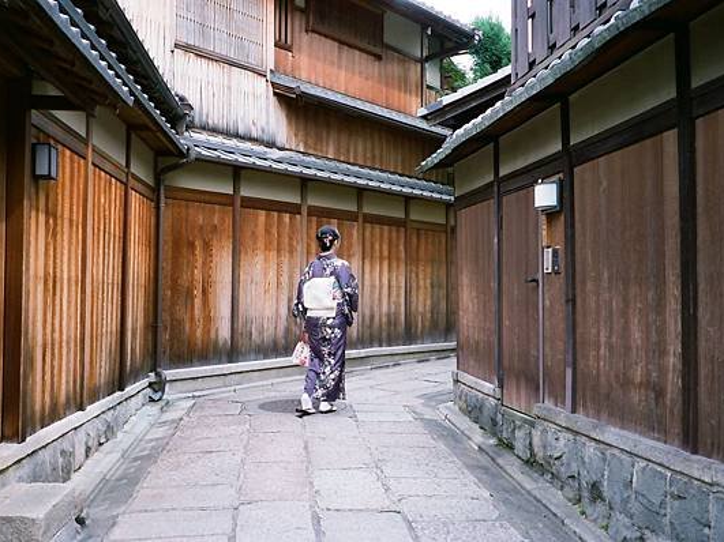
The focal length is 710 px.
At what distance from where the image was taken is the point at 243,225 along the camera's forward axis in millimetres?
11694

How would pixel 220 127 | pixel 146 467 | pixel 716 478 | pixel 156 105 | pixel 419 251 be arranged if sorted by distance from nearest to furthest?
pixel 716 478, pixel 146 467, pixel 156 105, pixel 220 127, pixel 419 251

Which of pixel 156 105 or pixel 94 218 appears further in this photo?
pixel 156 105

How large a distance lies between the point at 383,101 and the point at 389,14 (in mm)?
2034

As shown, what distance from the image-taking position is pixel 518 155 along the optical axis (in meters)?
7.56

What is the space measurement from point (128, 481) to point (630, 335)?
174 inches

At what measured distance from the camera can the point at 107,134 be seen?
292 inches

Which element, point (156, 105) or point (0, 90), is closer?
point (0, 90)

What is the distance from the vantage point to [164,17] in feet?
35.5

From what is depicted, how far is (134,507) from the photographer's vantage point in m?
5.50

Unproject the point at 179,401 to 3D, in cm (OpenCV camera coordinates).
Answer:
(-258, 184, 1008)

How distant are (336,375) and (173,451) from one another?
8.00 ft

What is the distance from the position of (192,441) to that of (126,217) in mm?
2747

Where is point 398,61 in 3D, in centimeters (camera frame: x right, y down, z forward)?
(83, -470, 1592)

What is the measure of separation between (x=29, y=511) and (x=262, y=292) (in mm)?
7860

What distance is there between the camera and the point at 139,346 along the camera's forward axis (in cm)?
946

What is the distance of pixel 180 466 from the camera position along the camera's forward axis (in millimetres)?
6606

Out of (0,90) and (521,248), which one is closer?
(0,90)

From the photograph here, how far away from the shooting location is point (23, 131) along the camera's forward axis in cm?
515

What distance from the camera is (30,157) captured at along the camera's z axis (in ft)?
17.3

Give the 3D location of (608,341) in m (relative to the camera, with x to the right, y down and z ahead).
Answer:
(1.94, 0.55, 5.53)

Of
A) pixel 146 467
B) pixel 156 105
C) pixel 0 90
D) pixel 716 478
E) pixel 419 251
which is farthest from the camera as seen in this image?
pixel 419 251

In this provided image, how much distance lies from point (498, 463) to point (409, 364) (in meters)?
8.06
